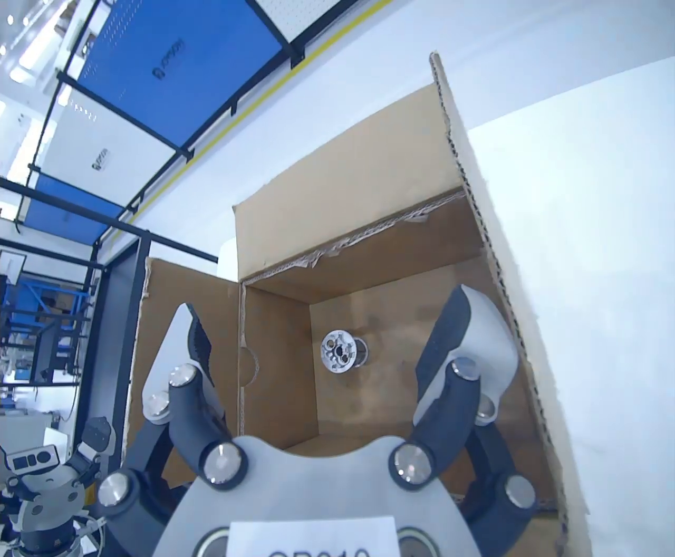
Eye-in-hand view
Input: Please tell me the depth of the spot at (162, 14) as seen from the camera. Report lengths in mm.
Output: Approx. 1586 mm.
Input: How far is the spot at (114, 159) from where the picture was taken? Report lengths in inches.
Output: Approx. 101.1 in.
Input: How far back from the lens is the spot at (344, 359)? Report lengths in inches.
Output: Approx. 13.8 in.
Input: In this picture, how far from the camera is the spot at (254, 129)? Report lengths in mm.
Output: Approx. 2022 mm.
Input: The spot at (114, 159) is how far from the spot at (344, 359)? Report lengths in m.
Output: Approx. 3.484 m.
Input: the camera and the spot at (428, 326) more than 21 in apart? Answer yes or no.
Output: No.
